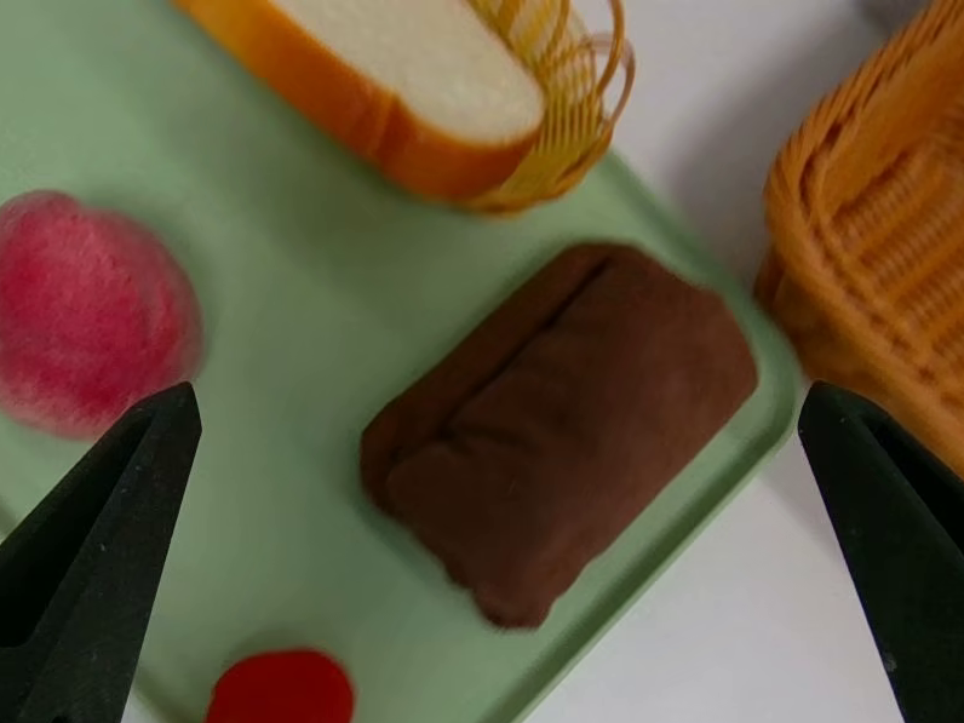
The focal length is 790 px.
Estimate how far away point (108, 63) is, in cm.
29.8
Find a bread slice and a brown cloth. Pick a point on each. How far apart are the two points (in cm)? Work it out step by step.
Bread slice: pixel (392, 68), depth ≈ 22.9 cm
Brown cloth: pixel (554, 422), depth ≈ 24.0 cm
Difference across the image ≈ 11.4 cm
Depth difference = 24.0 − 22.9 = 1.1 cm
Distance = √(difference across the image² + depth difference²) = √(11.4² + 1.1²) = 11.5 cm
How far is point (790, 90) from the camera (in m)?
0.36
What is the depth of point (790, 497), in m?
0.32
